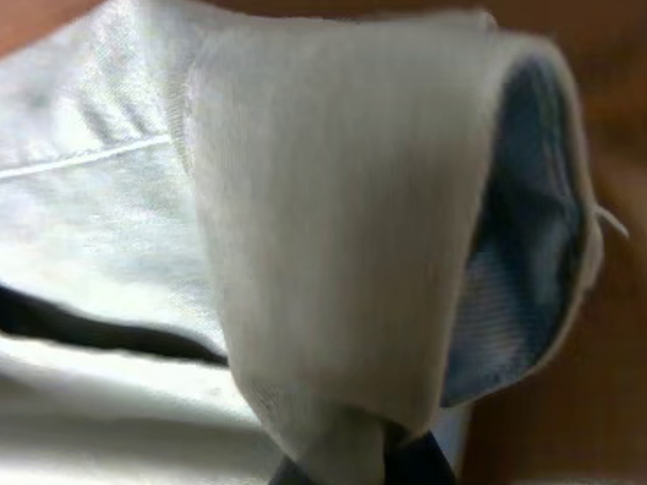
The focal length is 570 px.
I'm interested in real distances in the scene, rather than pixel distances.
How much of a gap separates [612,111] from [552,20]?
0.028 metres

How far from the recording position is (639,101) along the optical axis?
0.136 m

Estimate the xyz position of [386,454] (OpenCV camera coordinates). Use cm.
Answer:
(0.8, 2.8, 7.5)

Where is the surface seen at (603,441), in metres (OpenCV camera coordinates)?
(0.078, 0.055, 0.154)

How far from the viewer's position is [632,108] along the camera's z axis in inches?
5.41

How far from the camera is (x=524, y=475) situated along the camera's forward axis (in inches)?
6.55

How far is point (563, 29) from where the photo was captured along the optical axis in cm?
14.2

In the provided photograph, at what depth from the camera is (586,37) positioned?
5.50 inches

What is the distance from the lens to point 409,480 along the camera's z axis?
67 mm

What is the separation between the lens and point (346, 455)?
7.5 centimetres

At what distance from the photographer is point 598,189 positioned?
144mm

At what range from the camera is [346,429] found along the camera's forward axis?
8.1cm

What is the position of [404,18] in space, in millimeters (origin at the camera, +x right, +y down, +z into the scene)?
(24, -65, 162)

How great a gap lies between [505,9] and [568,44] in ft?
0.064

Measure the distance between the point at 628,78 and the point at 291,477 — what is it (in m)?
0.125
